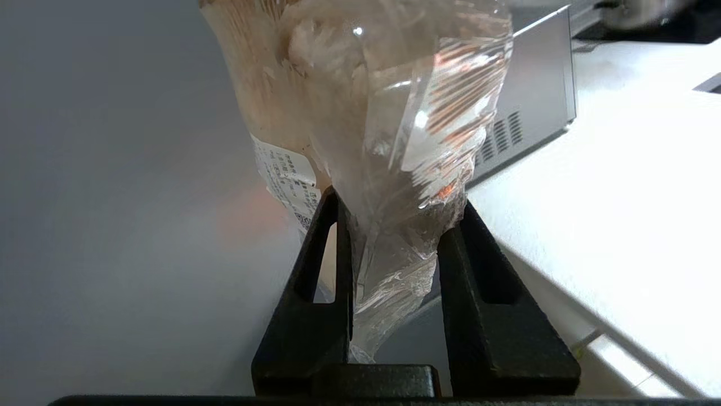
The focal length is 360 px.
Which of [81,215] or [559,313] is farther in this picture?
[559,313]

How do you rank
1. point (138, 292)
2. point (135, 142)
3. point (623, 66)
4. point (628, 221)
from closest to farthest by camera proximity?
point (135, 142) < point (138, 292) < point (628, 221) < point (623, 66)

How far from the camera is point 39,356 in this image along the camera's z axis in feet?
1.940

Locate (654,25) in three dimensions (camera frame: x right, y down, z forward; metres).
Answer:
(0.830, -0.493, 1.035)

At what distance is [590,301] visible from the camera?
563mm

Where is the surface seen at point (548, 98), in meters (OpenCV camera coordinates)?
(0.415, -0.224, 0.809)

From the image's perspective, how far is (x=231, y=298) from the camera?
0.574 metres

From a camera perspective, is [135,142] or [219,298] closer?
[135,142]

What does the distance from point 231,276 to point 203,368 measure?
0.233 meters

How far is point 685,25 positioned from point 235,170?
129.7cm

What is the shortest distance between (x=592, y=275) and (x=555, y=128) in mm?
395

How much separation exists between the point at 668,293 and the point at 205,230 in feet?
2.195

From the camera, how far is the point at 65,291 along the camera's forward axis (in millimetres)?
523

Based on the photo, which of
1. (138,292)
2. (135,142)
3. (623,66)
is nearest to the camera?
(135,142)

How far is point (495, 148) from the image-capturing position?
0.830 meters

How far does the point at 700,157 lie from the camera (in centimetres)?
70.9

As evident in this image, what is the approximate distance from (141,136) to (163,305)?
29.6cm

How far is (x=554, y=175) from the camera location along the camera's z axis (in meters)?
0.830

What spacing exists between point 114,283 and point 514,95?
0.804 metres

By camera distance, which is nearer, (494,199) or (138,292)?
(138,292)

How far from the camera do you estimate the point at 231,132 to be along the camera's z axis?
44.3 centimetres

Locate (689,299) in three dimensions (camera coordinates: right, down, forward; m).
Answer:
(0.461, 0.140, 0.511)

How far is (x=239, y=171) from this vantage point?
473 mm
